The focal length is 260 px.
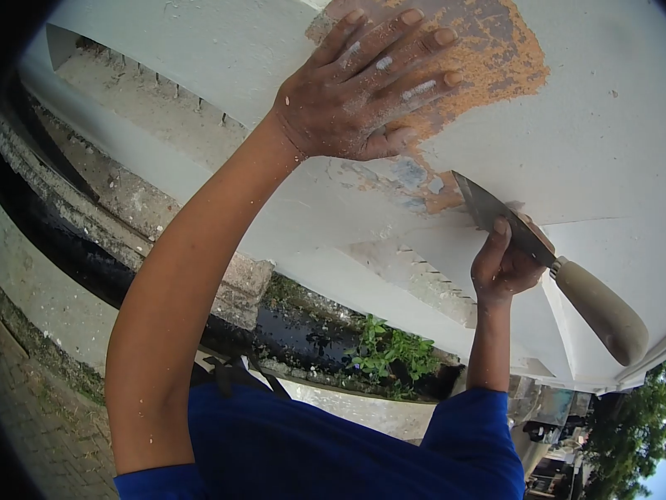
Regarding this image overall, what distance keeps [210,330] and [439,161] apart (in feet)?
5.402

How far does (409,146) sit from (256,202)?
13.7cm

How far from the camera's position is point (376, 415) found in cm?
171.9

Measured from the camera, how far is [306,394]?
1383 millimetres

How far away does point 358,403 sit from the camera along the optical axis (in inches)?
63.46

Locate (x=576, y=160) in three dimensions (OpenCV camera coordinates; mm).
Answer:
(180, -72, 117)

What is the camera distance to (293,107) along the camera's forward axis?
178 millimetres

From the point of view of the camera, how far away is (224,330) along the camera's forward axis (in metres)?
1.572

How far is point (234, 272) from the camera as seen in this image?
40.27 inches

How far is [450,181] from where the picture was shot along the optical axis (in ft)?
0.723

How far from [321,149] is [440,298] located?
0.879 meters

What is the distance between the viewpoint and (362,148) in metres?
0.197

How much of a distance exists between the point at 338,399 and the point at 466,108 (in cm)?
174.1

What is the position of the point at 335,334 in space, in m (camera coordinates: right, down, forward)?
(0.010, 0.718, 2.092)

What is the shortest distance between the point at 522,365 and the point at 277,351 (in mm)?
2350

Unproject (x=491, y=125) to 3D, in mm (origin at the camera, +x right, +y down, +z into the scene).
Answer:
(111, -92, 142)

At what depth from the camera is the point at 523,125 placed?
4.96 inches
